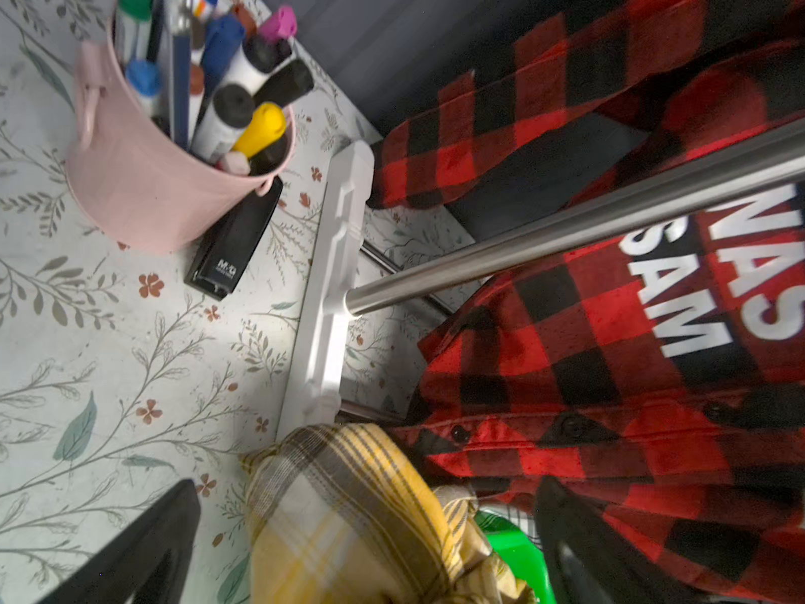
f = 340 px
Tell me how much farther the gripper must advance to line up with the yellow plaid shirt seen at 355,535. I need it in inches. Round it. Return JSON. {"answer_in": 2}
